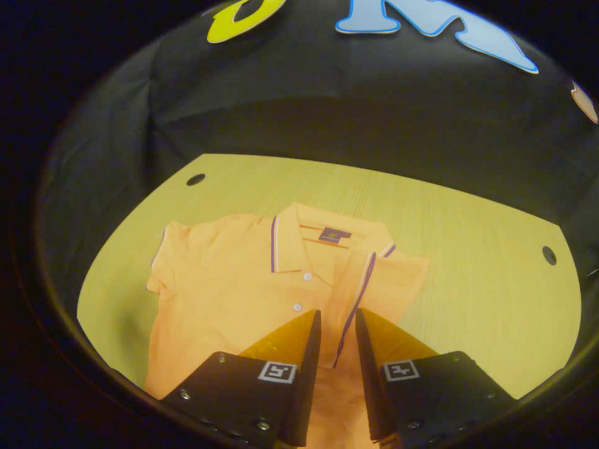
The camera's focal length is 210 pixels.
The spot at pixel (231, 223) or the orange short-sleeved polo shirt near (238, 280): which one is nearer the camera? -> orange short-sleeved polo shirt near (238, 280)
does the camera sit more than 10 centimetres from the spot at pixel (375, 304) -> Yes
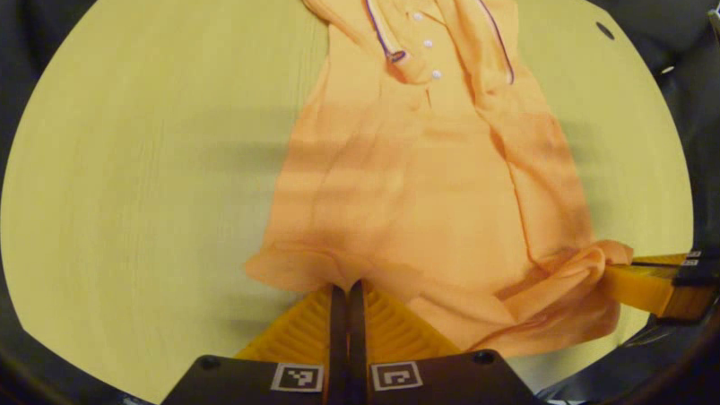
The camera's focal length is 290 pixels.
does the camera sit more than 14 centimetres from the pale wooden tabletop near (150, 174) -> Yes
